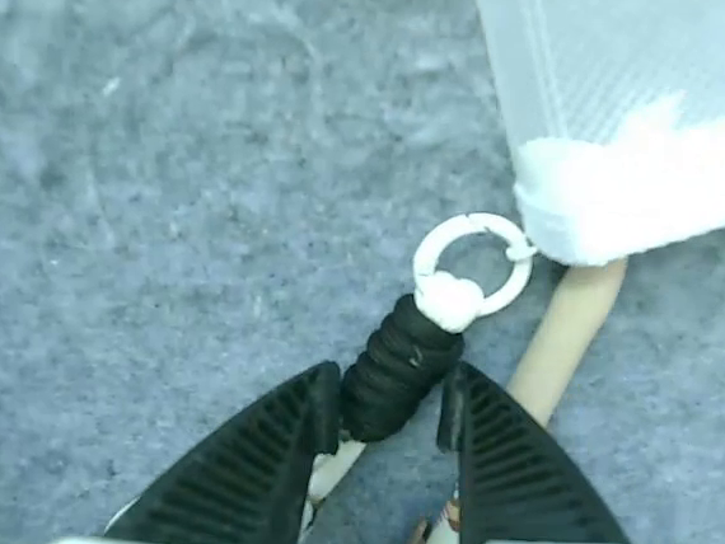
Q: How much distance separates the camera from the spot at 644,50?
A: 10.1 centimetres.
Q: Can you tell how far the spot at 270,57 is from the camera?
A: 10.6 centimetres.
Q: Judge whether the spot at 681,310 lies more than 16 centimetres away from the camera. True or false?
A: False.
Q: camera to the spot at 571,399 distance pls
A: 12.7 centimetres.
Q: Less than 6.5 centimetres from the camera: is that where the spot at 51,290 is? True or false?
A: False.
Q: If you measured straight from the spot at 51,290 to the spot at 597,432 with a ruler, what would you get?
A: 12.5 centimetres.
